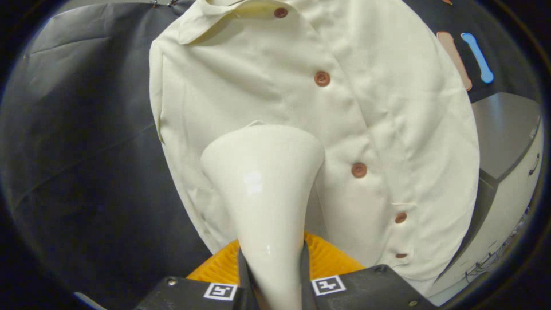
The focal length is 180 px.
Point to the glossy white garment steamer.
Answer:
(262, 181)

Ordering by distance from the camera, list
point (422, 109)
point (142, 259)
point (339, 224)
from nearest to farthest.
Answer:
point (422, 109), point (339, 224), point (142, 259)

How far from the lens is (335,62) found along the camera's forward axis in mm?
135

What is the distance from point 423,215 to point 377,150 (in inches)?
4.07

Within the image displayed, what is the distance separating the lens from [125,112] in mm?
342

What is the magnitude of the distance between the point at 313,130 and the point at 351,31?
11.7 centimetres

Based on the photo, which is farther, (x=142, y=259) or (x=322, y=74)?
(x=142, y=259)

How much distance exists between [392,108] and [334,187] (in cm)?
9.3

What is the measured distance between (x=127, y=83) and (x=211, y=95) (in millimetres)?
427

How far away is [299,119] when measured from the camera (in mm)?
156

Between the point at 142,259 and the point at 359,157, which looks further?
the point at 142,259

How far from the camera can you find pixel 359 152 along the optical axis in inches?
5.59

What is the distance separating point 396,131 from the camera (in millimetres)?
129

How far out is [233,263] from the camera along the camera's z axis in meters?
0.083

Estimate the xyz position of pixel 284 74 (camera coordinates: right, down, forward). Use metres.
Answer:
(0.008, -0.082, 0.151)

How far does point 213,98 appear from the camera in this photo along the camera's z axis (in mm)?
165

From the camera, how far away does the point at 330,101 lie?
14.3 cm

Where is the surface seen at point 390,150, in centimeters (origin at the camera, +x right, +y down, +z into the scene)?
(9.5, -0.3, 13.2)
